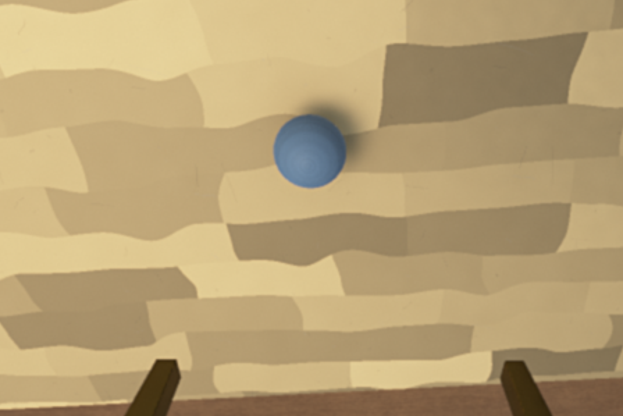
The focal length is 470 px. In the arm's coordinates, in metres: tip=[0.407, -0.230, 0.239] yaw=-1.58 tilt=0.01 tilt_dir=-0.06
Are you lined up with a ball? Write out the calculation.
Ball: pixel (309, 150)
Where the gripper would land: (345, 96)
Gap right in the image ≈ -0.031 m
Gap up in the image ≈ -0.030 m
Image right, in the arm's axes = (cos(yaw), sin(yaw)) = (cos(-1.58), sin(-1.58)) = (-0.009, -1.000)
Image up, in the arm's axes = (-sin(yaw), cos(yaw)) = (1.000, -0.009)
Move = gap right × image right + gap up × image up = -0.031 × (-0.009, -1.000) + (-0.030) × (1.000, -0.009) = (-0.030, 0.031) m
Goal = tip + move = (0.407, -0.230) + (-0.030, 0.031) = (0.377, -0.199) m
Length of the move = √((-0.030)² + 0.031²) = 0.043 m
Lined up (within 0.02 m)? 0.043 ≥ 0.02, so no
